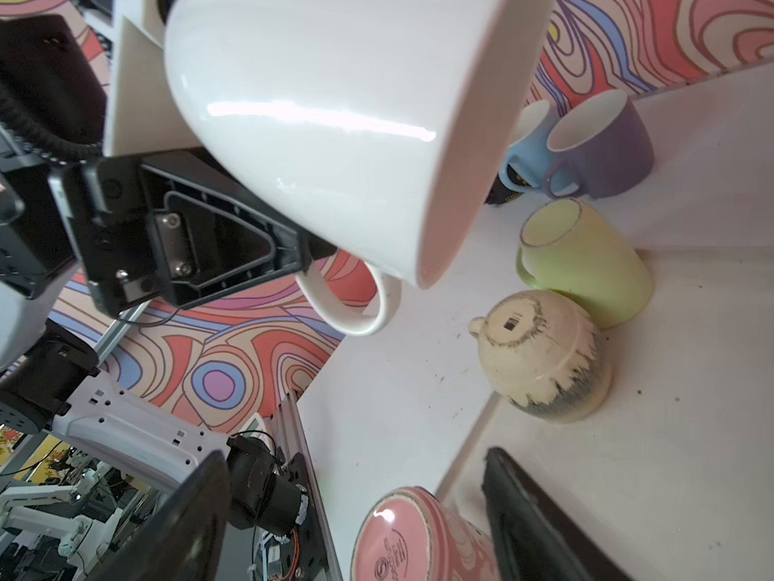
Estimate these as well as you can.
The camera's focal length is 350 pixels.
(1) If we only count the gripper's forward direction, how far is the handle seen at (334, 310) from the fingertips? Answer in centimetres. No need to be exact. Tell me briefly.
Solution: Roughly 5 cm.
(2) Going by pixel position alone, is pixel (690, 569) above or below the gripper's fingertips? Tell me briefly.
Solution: Pixel (690, 569) appears below the gripper's fingertips in the picture.
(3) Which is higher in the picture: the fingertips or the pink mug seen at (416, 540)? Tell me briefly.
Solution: The fingertips are higher in the picture.
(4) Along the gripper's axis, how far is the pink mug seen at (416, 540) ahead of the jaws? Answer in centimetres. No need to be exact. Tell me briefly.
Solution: Roughly 6 cm.
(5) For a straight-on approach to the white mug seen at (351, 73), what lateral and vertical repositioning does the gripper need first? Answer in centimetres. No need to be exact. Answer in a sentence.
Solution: Jog 0 cm right and 9 cm up.
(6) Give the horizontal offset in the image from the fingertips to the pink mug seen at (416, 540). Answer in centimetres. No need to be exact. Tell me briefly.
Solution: Roughly 4 cm right for the pink mug seen at (416, 540).
